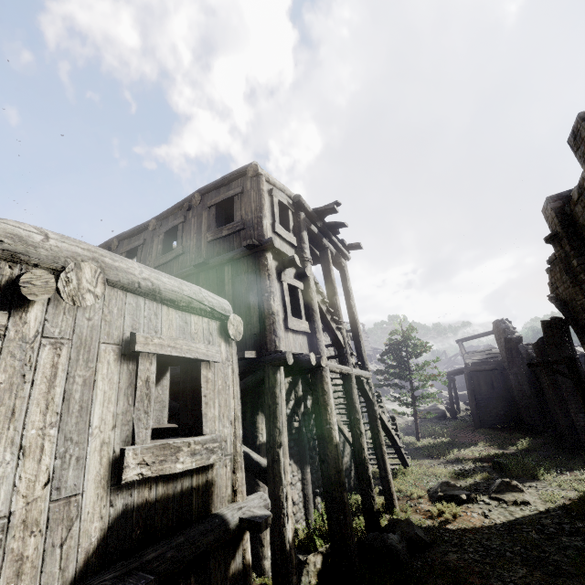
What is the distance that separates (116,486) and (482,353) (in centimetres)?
3188

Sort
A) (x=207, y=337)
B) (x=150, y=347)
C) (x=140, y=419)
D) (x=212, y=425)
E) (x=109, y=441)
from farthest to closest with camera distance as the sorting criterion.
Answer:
(x=207, y=337)
(x=212, y=425)
(x=150, y=347)
(x=140, y=419)
(x=109, y=441)

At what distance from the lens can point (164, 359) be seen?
148 inches

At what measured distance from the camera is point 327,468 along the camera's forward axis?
7.06 metres

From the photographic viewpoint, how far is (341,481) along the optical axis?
695 centimetres

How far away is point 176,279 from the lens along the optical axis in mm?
3996

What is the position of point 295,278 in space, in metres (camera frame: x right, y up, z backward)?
(0.10, 0.43, -8.78)

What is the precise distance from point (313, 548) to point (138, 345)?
804 centimetres

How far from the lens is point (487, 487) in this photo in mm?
11852

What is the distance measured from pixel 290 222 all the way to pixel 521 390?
76.5 ft

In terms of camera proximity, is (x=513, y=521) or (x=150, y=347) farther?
(x=513, y=521)

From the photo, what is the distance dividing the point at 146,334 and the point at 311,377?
568cm

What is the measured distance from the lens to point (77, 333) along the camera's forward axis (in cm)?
271

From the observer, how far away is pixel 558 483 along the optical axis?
11.8 meters

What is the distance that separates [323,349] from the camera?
8305 millimetres

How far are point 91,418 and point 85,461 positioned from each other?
34cm

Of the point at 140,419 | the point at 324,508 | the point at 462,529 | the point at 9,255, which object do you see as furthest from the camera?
the point at 324,508

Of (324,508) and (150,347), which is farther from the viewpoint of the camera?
(324,508)

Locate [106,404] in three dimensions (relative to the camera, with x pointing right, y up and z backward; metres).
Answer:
(-1.76, -1.06, -2.77)

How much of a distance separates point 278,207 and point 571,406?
18.5 m

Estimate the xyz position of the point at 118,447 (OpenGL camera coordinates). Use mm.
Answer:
(-1645, -1464, -2764)

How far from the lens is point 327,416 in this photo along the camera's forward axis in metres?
7.53
